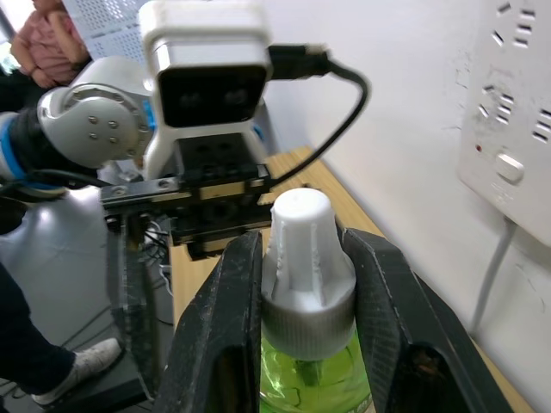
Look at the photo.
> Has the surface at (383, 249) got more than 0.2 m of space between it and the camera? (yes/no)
No.
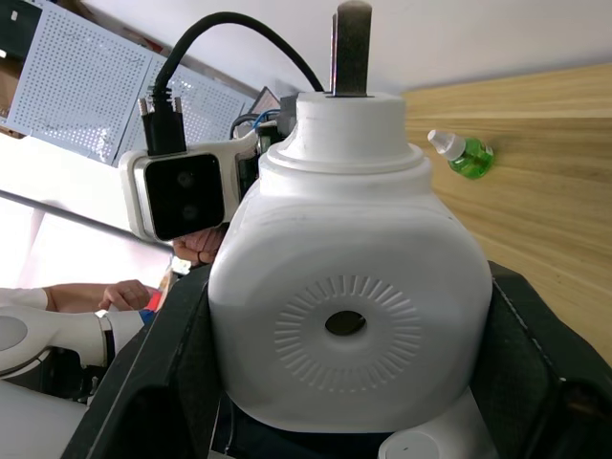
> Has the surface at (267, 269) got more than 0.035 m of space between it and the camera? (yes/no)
Yes.
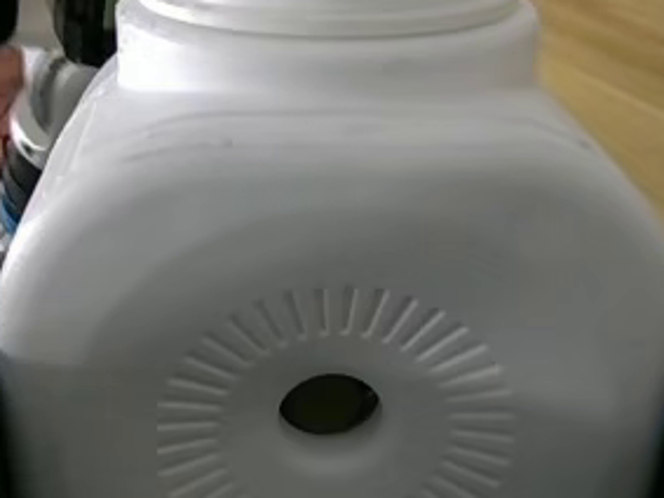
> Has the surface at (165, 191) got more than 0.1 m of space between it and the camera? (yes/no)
No.
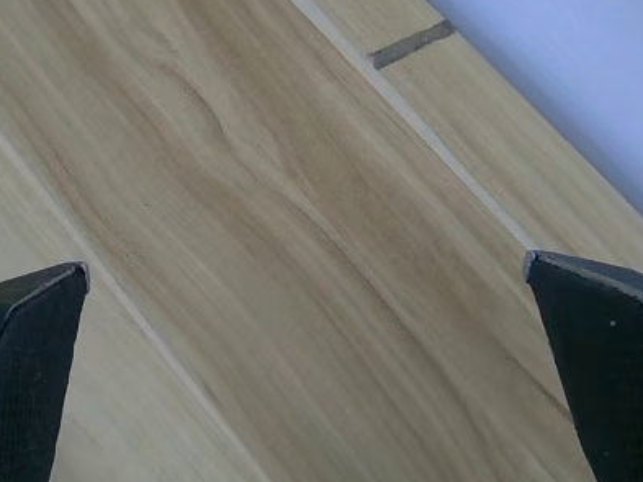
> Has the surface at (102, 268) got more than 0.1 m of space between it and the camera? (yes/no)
Yes.
